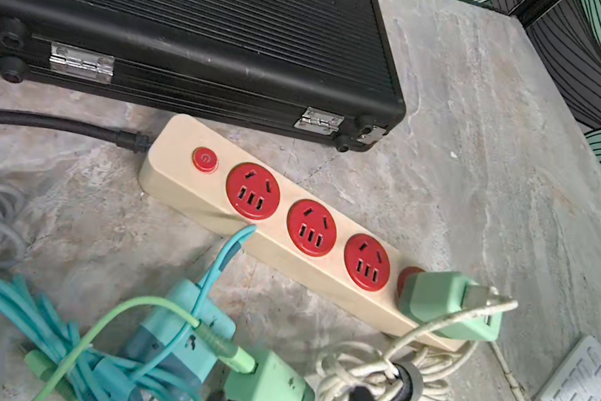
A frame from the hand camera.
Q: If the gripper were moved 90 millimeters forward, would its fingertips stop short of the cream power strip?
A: Yes
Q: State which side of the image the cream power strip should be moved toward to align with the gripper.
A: right
